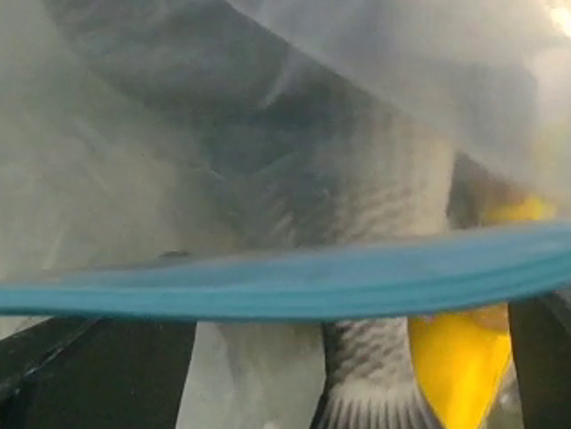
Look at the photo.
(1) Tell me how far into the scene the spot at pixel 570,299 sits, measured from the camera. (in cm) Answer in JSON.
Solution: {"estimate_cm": 11.2}
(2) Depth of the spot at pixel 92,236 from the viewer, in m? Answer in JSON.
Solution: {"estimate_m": 0.213}
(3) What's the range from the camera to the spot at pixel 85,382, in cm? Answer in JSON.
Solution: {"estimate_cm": 10.0}
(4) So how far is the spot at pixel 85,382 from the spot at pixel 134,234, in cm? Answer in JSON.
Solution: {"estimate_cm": 11.5}
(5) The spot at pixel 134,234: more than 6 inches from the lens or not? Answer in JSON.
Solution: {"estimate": true}
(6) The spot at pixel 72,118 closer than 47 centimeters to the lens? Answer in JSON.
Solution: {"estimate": true}
